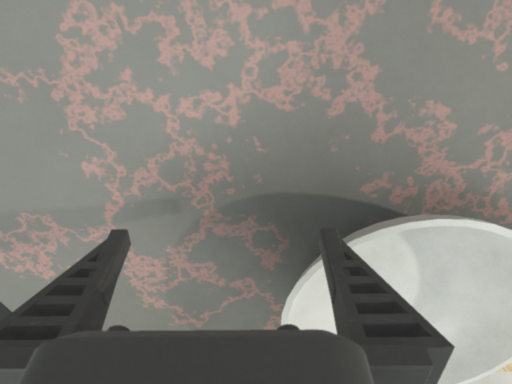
Suppose you drive the end effector forward by 10mm. Would you still come up short of the bowl at (434, 283)? Reply YES or NO. Answer: YES
Looking at this frame, should the TCP go left to align with the bowl at (434, 283)? Reply YES or NO. Answer: NO
Along the approach direction, how far is point (399, 70) past the fingertips? Roughly is fine. Answer: about 32mm
How far away from the fingertips is point (314, 54)? Roughly is fine. Answer: about 71mm
For alignment with point (399, 70), what lateral step should the arm take? Roughly is fine. Answer: 62mm to the right
